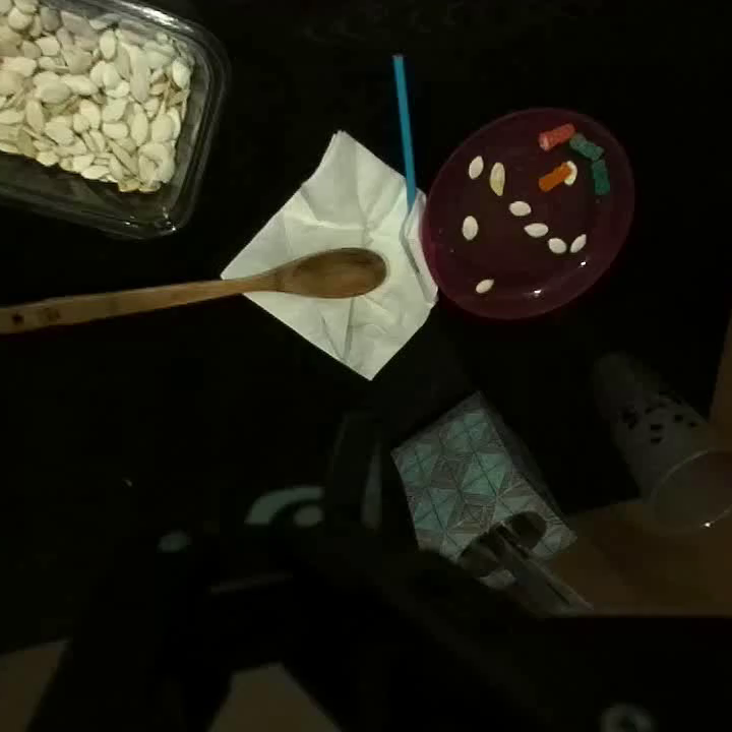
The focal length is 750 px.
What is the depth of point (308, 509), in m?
0.116
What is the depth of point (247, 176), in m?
0.555
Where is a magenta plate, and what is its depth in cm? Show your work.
Position in the image: (541, 278)
Endpoints: (446, 294), (608, 133)
Apparent size = √((608 − 446)² + (294 − 133)²) = 228 px
Physical size ≈ 18.7 cm
Depth = focal length × physical size ÷ apparent size = 750 × 18.7 ÷ 228 = 61.5 cm
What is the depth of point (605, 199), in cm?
64.3
